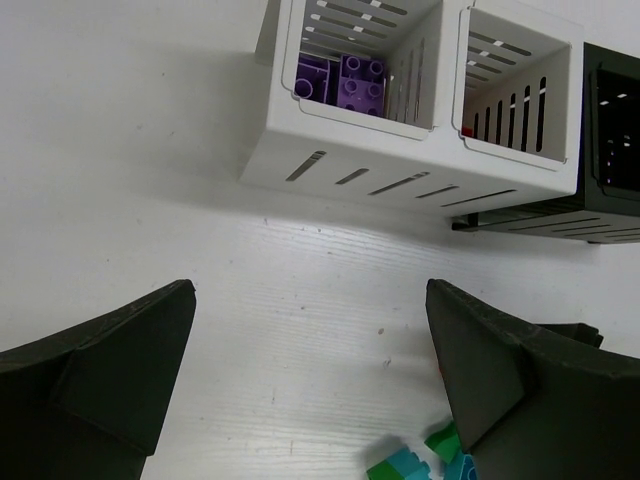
Between the surface at (110, 395) and the surface at (33, 49), the nearer to the camera turns out to be the surface at (110, 395).
The distance from the camera to the surface at (284, 233) is 12in.
Relative to the camera, the surface at (288, 394) sits at a depth of 12in.
The surface at (172, 164) appears at a camera distance of 11in.
The real-world distance between the surface at (613, 225) and the surface at (33, 49) is approximately 17in.
